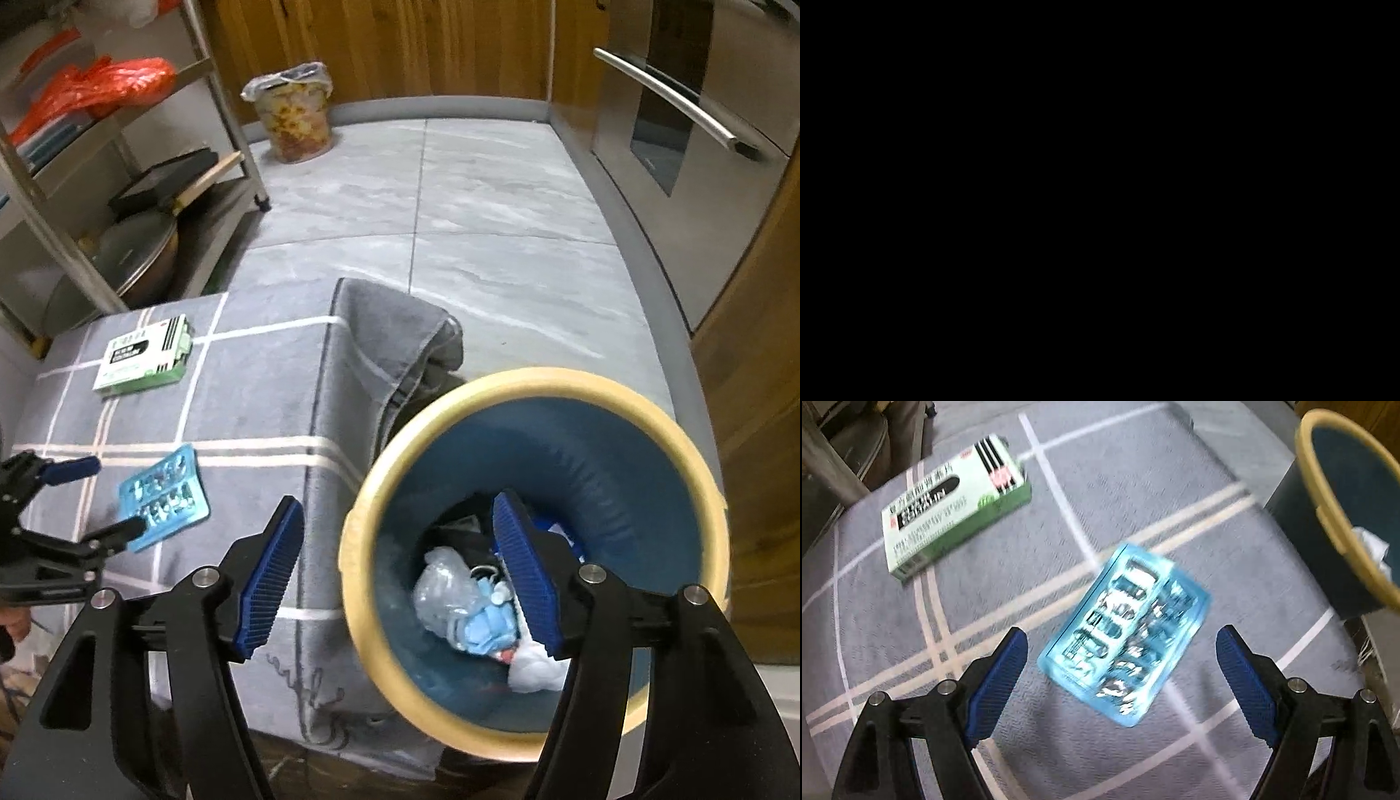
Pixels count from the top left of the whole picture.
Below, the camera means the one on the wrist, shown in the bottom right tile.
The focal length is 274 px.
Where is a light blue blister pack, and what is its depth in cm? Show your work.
Location: (1128, 638)
Opposite edges: (1082, 599), (1175, 666)
Size in the image = sqrt((1175 - 1082)^2 + (666 - 599)^2) = 115 px
True size ≈ 6.8 cm
Distance = focal length * true size / size in the image = 274 * 6.8 / 115 = 16.2 cm
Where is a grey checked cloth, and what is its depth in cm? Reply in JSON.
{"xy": [1079, 468], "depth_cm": 21.0}
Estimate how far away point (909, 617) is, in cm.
15.6
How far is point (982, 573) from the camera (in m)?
0.17
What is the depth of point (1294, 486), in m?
0.24
